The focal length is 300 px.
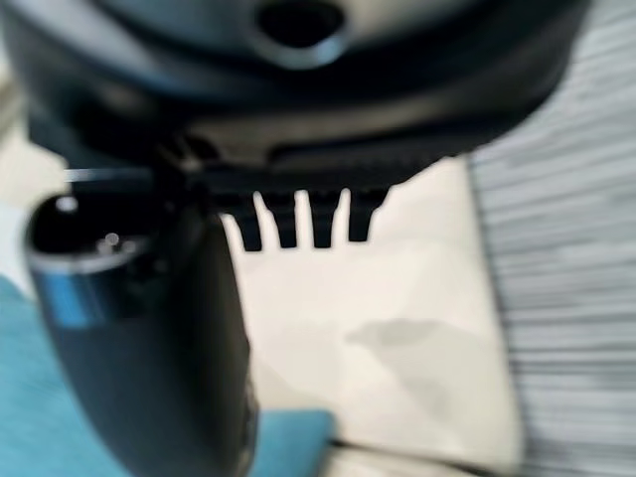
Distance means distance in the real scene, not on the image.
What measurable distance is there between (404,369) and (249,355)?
197 mm

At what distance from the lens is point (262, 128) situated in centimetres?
5.3

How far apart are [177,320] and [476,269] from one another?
332 millimetres

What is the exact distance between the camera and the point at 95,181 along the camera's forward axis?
0.198ft

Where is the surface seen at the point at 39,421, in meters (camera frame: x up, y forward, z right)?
(-0.134, 0.229, -0.216)

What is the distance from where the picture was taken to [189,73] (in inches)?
1.73

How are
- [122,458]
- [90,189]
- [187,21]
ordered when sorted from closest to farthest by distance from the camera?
[187,21] < [90,189] < [122,458]

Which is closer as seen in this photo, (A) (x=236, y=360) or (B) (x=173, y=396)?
(B) (x=173, y=396)

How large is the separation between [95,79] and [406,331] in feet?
0.945

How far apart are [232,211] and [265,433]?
0.228 metres

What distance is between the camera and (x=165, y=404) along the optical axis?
0.081 m

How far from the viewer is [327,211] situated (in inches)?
4.51

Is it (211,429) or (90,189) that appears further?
(211,429)

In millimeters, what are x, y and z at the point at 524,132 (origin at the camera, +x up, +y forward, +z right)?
(304, 787, 542)

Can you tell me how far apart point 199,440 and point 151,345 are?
42mm

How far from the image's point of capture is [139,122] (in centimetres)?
5.1

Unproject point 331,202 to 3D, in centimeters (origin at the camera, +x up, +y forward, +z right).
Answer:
(1.7, 11.0, 0.5)

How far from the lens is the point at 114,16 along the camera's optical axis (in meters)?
0.040

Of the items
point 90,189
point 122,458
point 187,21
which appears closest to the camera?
point 187,21

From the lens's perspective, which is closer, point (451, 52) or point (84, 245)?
point (451, 52)

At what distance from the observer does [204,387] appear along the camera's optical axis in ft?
0.284

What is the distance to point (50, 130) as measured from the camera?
0.172 feet
